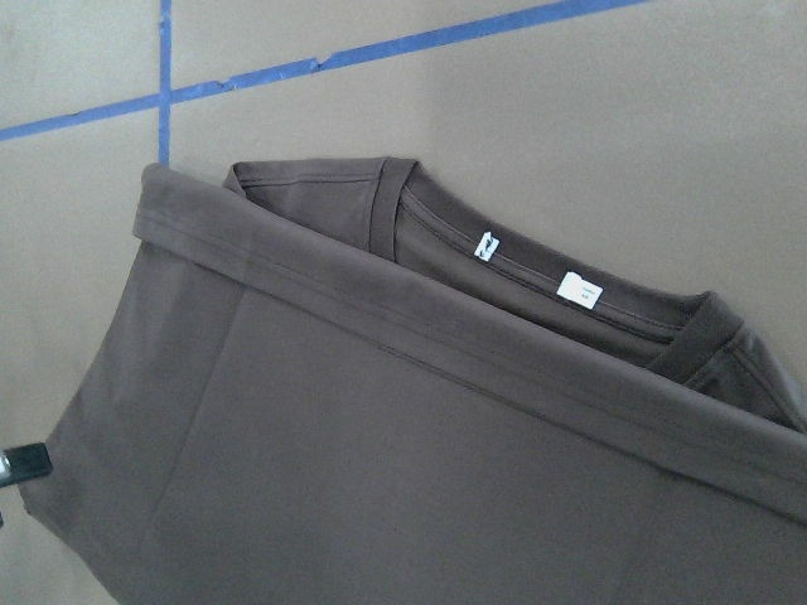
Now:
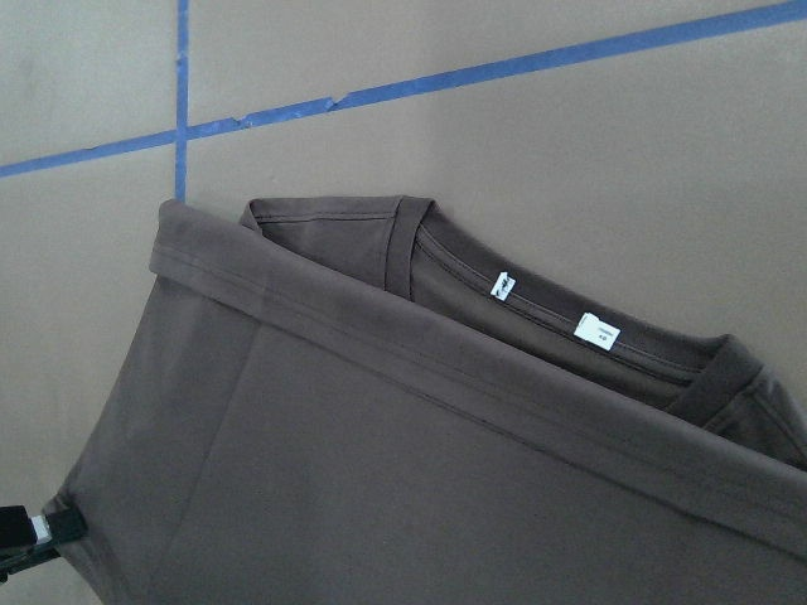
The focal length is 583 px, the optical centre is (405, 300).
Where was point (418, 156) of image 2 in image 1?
[402, 117]
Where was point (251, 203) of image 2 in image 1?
[235, 166]
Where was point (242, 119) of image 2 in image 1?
[226, 81]
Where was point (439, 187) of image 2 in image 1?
[423, 147]
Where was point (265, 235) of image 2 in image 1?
[249, 198]
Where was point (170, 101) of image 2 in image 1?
[153, 64]
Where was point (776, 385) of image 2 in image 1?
[756, 340]
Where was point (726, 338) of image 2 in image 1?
[707, 295]
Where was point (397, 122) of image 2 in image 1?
[382, 83]
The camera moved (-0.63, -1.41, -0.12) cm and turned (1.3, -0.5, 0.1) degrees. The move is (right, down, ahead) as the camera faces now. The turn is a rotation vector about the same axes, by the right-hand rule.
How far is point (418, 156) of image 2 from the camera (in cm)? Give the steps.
In image 1: (402, 117)
Lens distortion: small
With the camera's turn undone = (402, 117) rotated by (-1.3, 0.5, -0.1) degrees = (407, 131)
Shift in y = 131 - 156 = -25 px
Pixels from centre = 131 - 300 = -169 px
Depth = (focal length · move down - pixels from centre · move ahead) / shift = (583 · (-1.41) - (-169) · (-0.12)) / (-25) = (-822.03 - 20.28) / (-25) = -842.31 / (-25) = 33.7 cm
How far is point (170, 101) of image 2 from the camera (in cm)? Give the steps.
In image 1: (153, 64)
Lens distortion: small
With the camera's turn undone = (153, 64) rotated by (-1.3, 0.5, -0.1) degrees = (161, 81)
Shift in y = 81 - 101 = -20 px
Pixels from centre = 81 - 300 = -219 px
Depth = (focal length · move down - pixels from centre · move ahead) / shift = (583 · (-1.41) - (-219) · (-0.12)) / (-20) = (-822.03 - 26.28) / (-20) = -848.31 / (-20) = 42.4 cm
